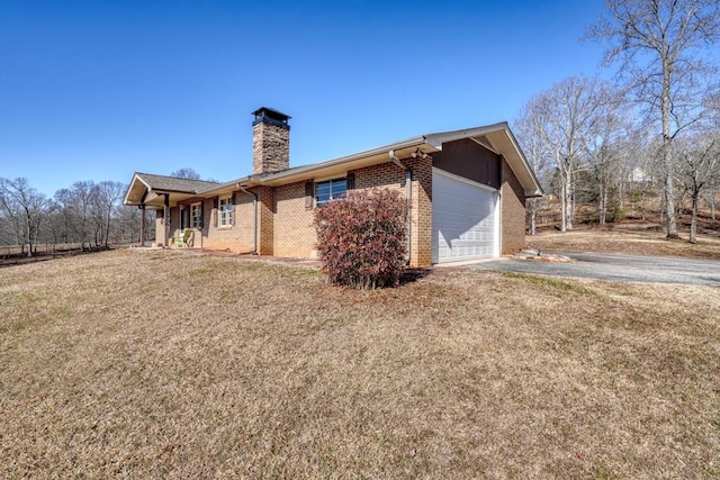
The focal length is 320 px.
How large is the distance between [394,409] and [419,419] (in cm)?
24

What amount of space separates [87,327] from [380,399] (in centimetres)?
500

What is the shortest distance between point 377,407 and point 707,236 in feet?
99.0

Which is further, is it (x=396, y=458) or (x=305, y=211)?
(x=305, y=211)

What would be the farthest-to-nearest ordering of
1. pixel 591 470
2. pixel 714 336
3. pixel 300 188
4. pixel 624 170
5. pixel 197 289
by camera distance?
pixel 624 170
pixel 300 188
pixel 197 289
pixel 714 336
pixel 591 470

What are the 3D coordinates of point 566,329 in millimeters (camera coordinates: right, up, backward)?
(2716, -1184, -4148)

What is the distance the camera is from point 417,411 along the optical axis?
2777mm

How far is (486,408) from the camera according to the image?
9.20 feet

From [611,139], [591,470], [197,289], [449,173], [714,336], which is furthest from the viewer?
[611,139]

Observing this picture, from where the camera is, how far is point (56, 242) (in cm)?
3516

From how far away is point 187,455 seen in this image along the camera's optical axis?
237 cm

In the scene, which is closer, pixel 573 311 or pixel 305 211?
pixel 573 311

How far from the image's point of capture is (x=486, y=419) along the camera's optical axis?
267 centimetres

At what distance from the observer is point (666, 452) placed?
234 cm

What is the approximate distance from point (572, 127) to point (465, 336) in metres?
27.4

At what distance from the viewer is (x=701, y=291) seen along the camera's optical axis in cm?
548

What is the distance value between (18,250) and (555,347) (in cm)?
4449

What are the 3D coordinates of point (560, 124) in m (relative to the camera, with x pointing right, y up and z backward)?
(15.90, 9.18, -24.97)

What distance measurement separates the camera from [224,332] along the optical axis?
14.6ft

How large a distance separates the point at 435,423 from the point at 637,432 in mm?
1585

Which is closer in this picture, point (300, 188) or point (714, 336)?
point (714, 336)

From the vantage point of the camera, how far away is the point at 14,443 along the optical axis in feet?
8.34

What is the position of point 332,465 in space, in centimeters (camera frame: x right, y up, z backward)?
(-20, -162, -226)
